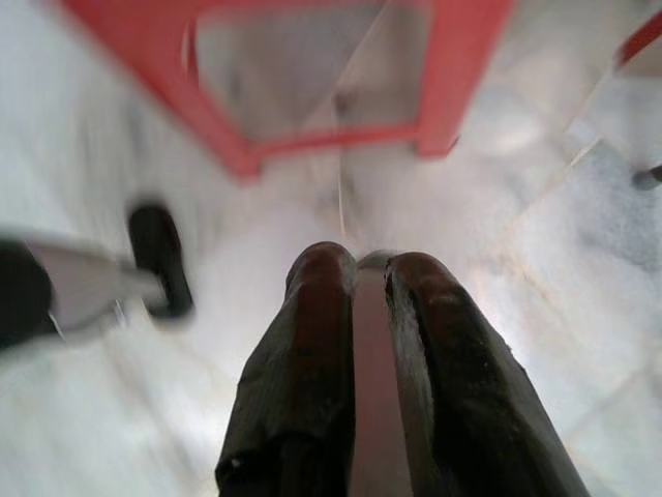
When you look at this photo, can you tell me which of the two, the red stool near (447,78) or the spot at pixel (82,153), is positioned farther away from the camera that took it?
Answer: The spot at pixel (82,153)
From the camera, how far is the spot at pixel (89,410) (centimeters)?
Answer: Roughly 62.4 centimeters
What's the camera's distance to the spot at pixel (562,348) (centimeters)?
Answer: Roughly 57.3 centimeters
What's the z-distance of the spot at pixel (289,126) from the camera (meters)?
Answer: Roughly 0.588 meters
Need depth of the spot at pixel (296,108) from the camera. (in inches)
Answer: Roughly 23.1 inches
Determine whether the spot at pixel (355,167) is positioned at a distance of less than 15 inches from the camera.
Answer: Nope
